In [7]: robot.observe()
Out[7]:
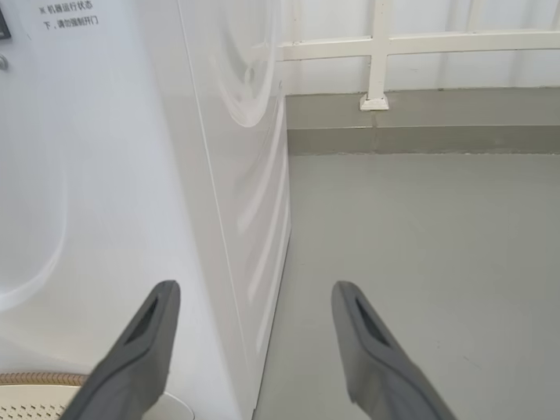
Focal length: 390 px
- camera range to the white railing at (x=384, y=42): 0.894 m.
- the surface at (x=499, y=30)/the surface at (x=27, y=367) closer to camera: The surface at (x=27, y=367).
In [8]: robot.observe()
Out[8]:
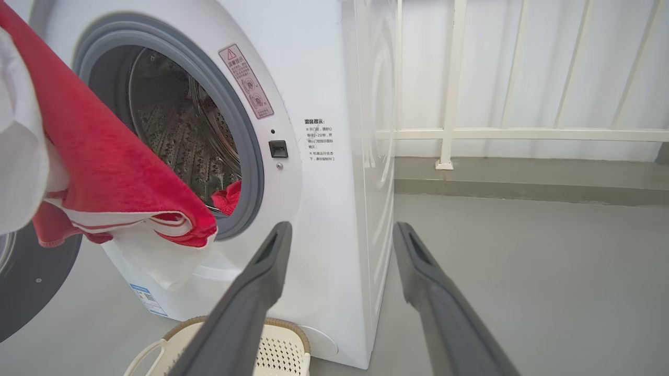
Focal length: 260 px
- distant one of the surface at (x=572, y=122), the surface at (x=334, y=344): The surface at (x=572, y=122).
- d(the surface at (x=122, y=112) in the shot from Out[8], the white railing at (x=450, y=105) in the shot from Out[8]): 0.953 m.
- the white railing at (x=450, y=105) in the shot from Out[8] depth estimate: 0.922 m.
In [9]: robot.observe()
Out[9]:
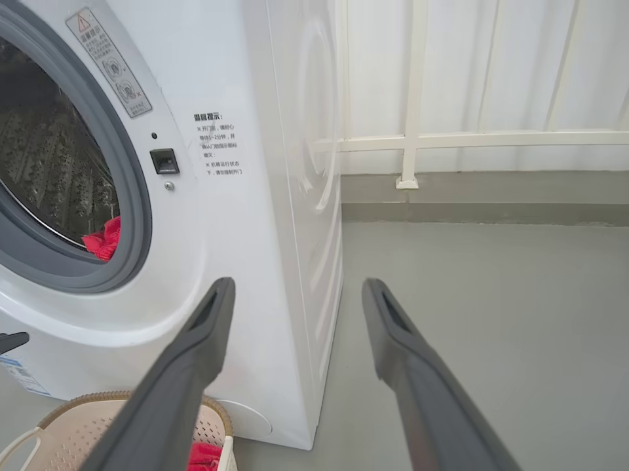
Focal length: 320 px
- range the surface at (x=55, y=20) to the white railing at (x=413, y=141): 0.913 m.
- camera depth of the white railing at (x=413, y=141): 0.977 m.
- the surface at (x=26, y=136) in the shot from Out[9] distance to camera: 0.457 m.
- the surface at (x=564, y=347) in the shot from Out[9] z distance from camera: 0.610 m.
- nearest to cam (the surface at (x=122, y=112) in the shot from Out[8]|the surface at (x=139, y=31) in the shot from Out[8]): The surface at (x=139, y=31) in the shot from Out[8].
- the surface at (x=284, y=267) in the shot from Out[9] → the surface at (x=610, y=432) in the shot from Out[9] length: 0.560 m.
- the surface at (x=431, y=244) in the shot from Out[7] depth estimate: 0.700 m.
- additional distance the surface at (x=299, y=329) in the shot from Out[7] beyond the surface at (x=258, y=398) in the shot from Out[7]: 0.084 m.
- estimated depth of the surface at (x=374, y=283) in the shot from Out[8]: 0.449 m.
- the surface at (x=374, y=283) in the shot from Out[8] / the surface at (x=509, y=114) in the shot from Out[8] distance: 0.932 m.
